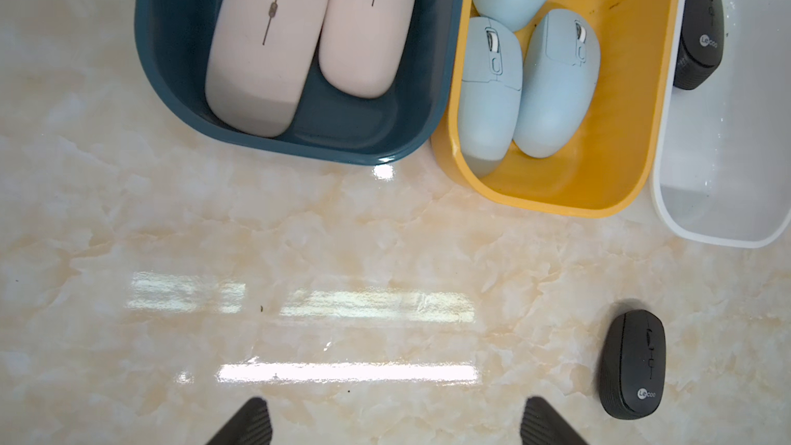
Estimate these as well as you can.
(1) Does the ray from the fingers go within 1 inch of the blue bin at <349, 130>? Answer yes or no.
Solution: No.
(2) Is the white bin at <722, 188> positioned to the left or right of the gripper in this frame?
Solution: Right.
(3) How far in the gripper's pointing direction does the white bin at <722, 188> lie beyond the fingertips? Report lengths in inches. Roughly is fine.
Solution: 10 inches.
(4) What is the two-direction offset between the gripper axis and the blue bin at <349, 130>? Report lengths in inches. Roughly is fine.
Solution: 1 inch to the left, then 1 inch up.
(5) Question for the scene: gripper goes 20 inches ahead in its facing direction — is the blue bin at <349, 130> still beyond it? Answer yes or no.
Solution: No.
